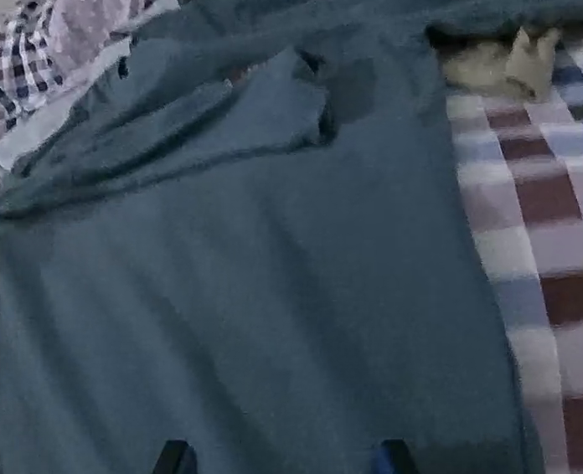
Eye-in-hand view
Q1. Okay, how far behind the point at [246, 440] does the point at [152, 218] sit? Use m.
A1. around 0.139 meters

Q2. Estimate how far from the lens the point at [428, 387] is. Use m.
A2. around 0.149 meters

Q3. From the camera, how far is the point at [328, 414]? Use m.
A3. around 0.158 meters

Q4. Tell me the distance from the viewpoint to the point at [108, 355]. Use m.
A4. around 0.227 meters

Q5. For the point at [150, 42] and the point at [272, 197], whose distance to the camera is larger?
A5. the point at [150, 42]

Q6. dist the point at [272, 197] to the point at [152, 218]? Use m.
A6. around 0.084 meters

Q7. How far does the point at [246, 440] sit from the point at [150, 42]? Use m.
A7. around 0.450 meters

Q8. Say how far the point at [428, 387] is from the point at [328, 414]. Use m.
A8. around 0.033 meters

